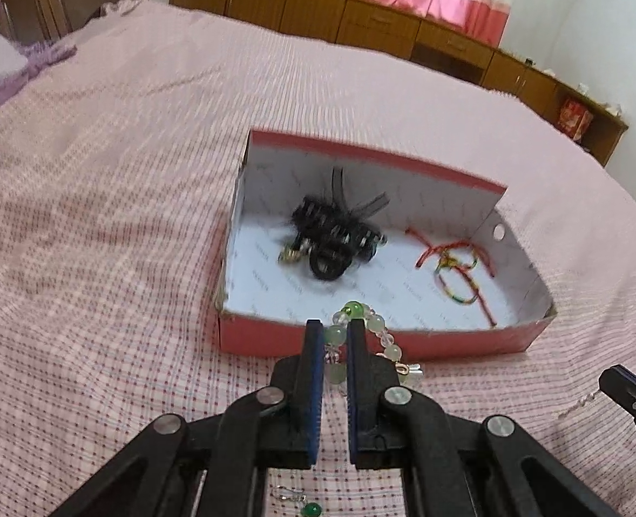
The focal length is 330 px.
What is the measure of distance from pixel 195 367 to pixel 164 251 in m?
0.10

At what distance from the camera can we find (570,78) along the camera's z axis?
5.910 feet

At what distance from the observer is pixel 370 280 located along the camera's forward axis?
28.5 centimetres

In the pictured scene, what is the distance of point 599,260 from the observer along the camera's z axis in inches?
15.58

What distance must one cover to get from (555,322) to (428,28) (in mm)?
2231

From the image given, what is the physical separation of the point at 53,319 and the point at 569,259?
1.911 ft

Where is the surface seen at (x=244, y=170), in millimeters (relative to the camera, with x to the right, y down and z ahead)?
(-66, -78, 284)

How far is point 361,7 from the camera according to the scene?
65.35 inches

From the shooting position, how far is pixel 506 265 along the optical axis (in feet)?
1.04

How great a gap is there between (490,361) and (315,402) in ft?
0.73

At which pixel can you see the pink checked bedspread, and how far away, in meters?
(69,284), 0.203 meters

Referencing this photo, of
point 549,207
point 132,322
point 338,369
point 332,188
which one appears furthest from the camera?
point 549,207

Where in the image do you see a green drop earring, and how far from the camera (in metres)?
(309,509), 0.140 metres

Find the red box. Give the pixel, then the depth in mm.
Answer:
[447, 341], 209 mm

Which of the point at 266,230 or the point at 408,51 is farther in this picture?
the point at 408,51

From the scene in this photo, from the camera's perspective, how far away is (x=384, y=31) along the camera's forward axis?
1769 mm

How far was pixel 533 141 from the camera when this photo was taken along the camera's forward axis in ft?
2.57

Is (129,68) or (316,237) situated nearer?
(316,237)

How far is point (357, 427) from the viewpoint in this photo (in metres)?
0.07

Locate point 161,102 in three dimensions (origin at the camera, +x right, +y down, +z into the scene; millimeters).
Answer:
(-259, -252, 456)
